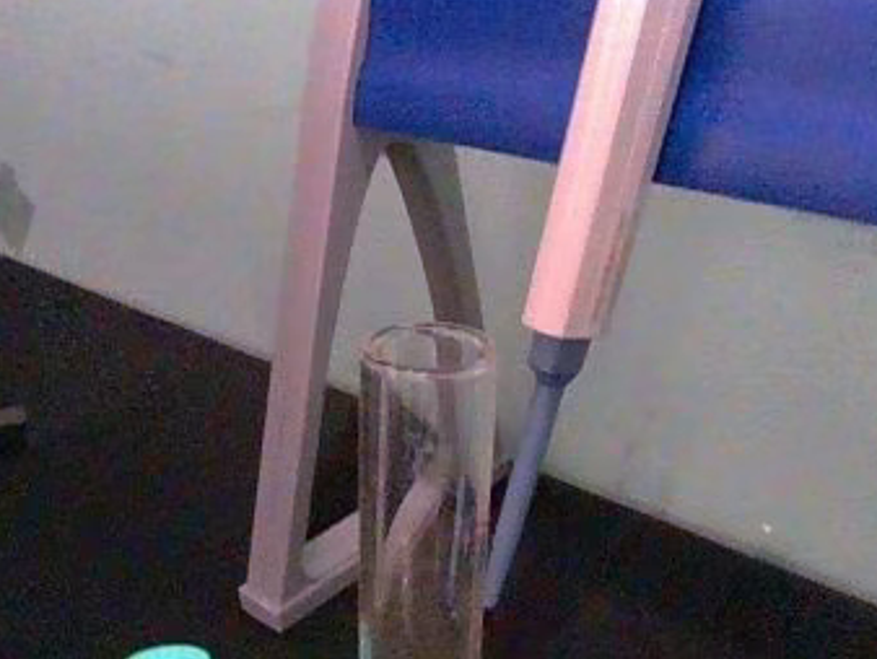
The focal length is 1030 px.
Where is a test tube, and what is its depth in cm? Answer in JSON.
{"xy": [437, 564], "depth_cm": 12.2}
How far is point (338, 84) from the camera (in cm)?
36.8
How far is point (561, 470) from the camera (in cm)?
52.7
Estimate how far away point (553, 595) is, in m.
0.44
